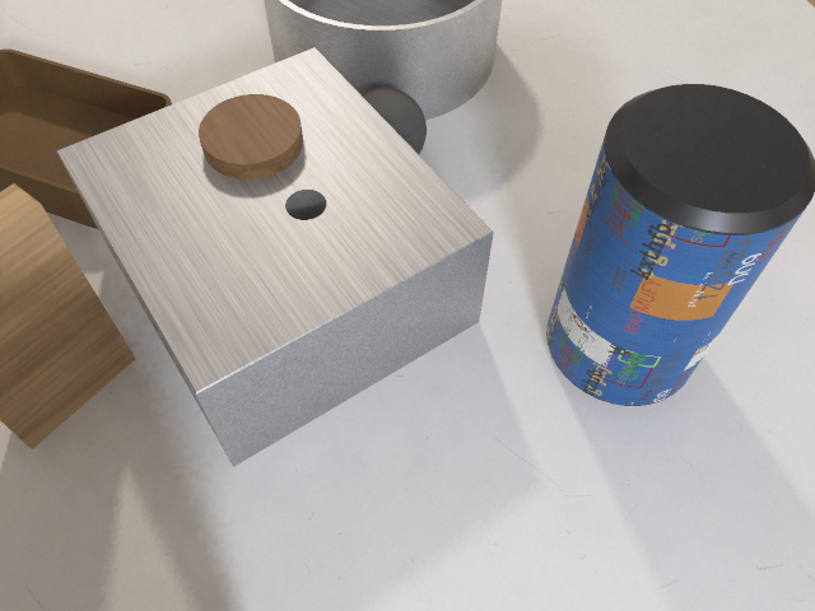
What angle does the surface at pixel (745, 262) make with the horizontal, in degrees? 90
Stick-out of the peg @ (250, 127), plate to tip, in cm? 0.9
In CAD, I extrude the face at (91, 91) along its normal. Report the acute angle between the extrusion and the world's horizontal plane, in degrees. 0
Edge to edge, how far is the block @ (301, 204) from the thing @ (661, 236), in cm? 3.1
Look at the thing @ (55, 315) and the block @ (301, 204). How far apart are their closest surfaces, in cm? 1.3
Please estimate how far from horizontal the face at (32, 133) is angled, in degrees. 0
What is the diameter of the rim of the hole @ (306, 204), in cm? 1.6
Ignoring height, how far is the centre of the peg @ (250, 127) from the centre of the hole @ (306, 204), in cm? 4.3
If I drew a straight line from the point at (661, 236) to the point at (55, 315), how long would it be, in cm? 21.5
